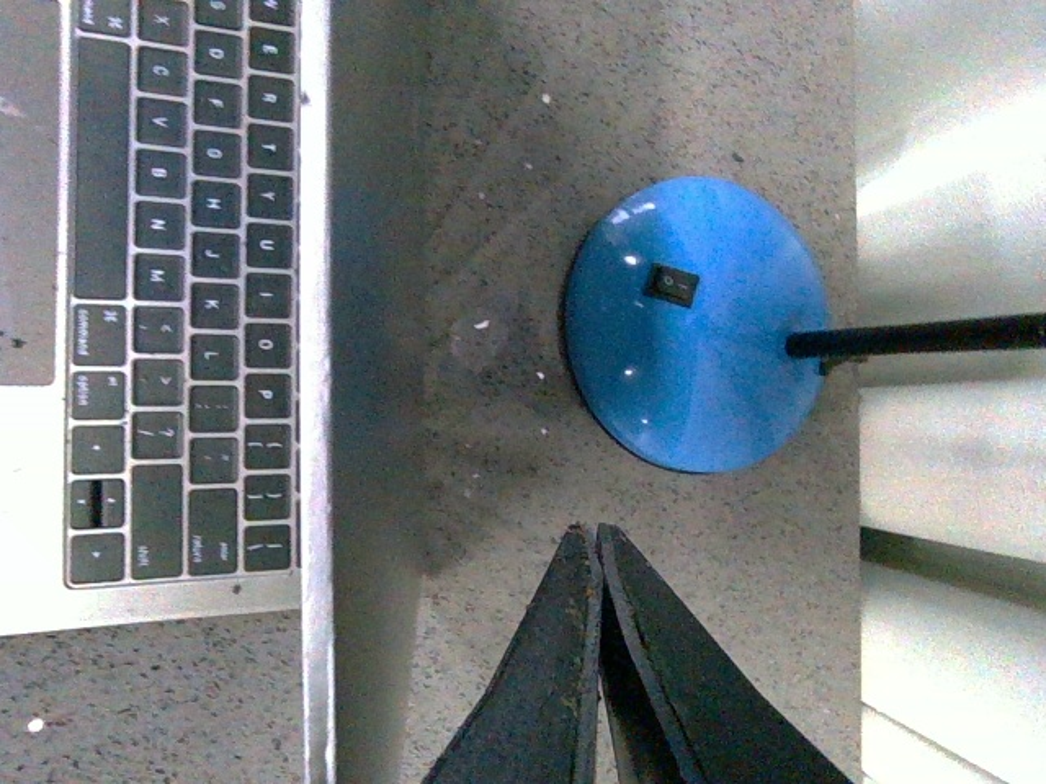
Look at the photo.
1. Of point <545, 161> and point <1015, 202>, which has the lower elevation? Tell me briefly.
Of point <545, 161> and point <1015, 202>, point <545, 161> is lower.
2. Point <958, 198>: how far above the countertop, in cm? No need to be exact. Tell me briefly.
Relative to the countertop, the height of point <958, 198> is 6cm.
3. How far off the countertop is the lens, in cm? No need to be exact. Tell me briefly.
The camera is 28cm above the countertop.
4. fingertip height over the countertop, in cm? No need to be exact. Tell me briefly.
To bring its tips level with the countertop, the hand must descend 18cm.
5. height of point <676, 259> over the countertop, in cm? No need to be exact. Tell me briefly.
Measured up from the countertop, point <676, 259> is at 2cm.
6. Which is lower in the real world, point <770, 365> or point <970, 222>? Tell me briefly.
The one that's lower is point <770, 365>.
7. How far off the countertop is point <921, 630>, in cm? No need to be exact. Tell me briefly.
Measured up from the countertop, point <921, 630> is at 3cm.
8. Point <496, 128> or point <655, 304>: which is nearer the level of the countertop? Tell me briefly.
Of point <496, 128> and point <655, 304>, point <496, 128> is lower.
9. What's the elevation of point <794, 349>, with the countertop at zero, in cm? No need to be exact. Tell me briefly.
Measured up from the countertop, point <794, 349> is at 3cm.
